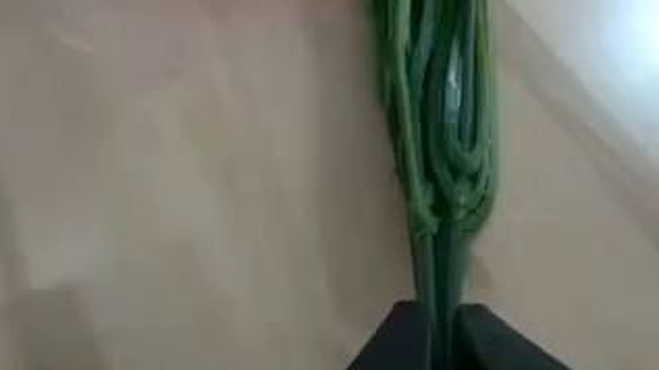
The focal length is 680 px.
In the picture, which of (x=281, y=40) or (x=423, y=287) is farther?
(x=281, y=40)

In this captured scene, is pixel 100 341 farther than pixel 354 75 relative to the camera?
No

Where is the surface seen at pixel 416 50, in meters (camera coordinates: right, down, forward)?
(0.017, -0.026, 0.133)

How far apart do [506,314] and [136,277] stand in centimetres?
6.3

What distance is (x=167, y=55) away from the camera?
0.147 meters

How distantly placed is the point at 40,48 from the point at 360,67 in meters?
0.067

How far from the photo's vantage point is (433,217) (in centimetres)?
11.8

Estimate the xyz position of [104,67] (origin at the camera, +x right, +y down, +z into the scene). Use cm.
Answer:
(-4.5, -2.4, 14.4)

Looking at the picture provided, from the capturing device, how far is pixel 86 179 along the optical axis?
12.8cm

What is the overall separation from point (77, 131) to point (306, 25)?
5.3 cm

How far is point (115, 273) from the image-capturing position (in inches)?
4.59

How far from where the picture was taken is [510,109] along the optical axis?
0.454 ft

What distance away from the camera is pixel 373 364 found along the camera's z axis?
0.080 m

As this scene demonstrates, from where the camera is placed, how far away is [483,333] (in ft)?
0.295

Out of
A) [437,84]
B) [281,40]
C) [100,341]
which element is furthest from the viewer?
[281,40]

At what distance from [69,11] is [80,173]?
45 mm

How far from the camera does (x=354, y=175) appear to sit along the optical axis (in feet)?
0.422

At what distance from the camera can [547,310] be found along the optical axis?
0.368 feet

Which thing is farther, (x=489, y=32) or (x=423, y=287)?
(x=489, y=32)

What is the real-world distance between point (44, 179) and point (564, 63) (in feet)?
0.355

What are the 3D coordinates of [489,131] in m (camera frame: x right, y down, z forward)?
(0.032, -0.010, 0.131)

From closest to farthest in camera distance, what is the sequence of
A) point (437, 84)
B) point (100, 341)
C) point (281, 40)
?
1. point (100, 341)
2. point (437, 84)
3. point (281, 40)

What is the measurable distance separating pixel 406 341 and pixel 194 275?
44 millimetres
